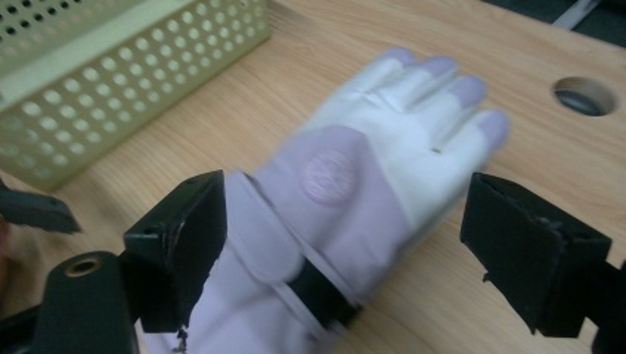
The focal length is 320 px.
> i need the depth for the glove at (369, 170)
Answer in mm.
170 millimetres.
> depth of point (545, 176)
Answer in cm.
Depth: 24.2 centimetres.
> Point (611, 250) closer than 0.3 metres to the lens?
Yes
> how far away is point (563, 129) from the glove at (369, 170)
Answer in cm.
I get 20.5 centimetres.
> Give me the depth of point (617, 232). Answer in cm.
Maybe 21.6 centimetres.
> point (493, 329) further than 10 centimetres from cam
Yes
